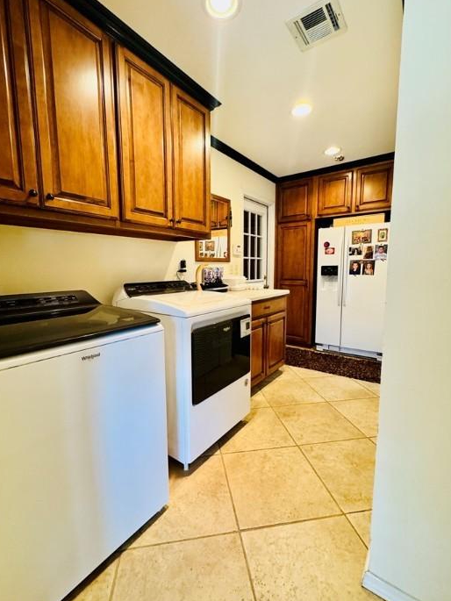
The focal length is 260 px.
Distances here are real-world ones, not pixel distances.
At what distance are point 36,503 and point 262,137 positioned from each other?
306 centimetres

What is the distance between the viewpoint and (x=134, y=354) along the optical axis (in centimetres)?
103

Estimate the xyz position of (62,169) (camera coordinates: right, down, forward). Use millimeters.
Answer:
(-762, -611, 1178)

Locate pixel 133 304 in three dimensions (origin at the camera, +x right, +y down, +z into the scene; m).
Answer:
(-0.57, 0.03, 1.57)

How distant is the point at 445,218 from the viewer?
2.43 feet

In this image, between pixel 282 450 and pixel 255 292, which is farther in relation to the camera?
pixel 255 292

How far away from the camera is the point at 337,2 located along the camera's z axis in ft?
4.17

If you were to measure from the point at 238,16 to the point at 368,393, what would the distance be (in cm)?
291

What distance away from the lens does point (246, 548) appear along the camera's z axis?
3.64ft

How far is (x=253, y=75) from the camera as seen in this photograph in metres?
1.75

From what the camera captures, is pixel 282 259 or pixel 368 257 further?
pixel 282 259

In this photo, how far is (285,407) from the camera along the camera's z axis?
223cm

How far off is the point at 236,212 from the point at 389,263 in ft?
8.02

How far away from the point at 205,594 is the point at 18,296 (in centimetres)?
144

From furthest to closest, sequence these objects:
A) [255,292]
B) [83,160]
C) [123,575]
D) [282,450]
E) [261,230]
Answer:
[261,230] > [255,292] > [282,450] > [83,160] > [123,575]

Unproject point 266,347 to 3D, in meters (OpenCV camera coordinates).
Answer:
(0.39, 0.45, 2.52)

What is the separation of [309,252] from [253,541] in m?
3.28

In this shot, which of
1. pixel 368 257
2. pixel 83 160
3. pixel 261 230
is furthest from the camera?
pixel 261 230

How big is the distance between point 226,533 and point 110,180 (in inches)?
72.4

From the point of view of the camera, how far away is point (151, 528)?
1189 millimetres

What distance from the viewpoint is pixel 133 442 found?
3.49ft

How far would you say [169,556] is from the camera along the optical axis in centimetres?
107

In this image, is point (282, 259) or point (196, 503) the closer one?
point (196, 503)
